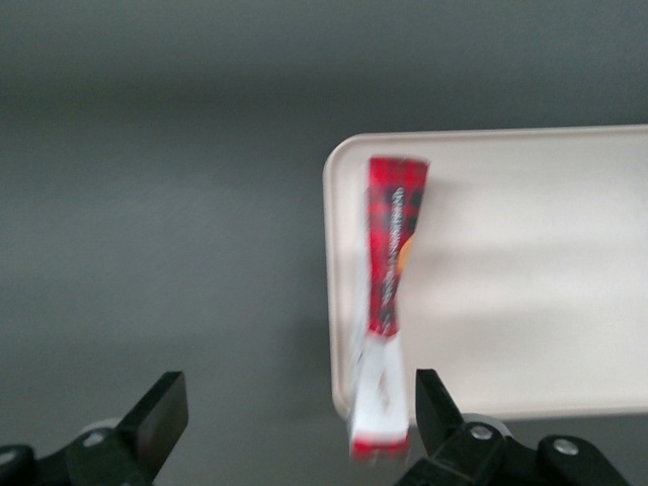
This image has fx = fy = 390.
The spot at 339,42 appears at a camera distance of 34cm.
The 3D distance between the spot at 292,236 and the spot at 380,371 comes to 14cm.
The estimated distance from the spot at 155,17 to the spot at 260,427 is 38cm.
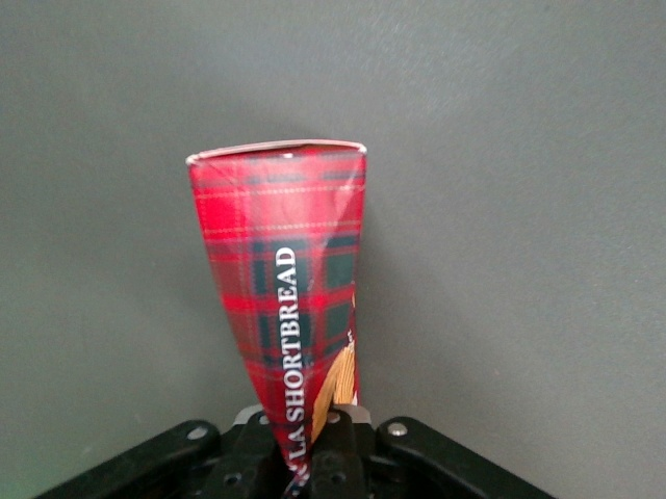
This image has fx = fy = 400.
The spot at 4,227 appears at a camera distance of 23cm.
The 3D distance between the spot at 4,227 and the spot at 248,274 comes to 22cm.
The estimated distance from the spot at 310,247 to the spot at 553,295 is 16cm.
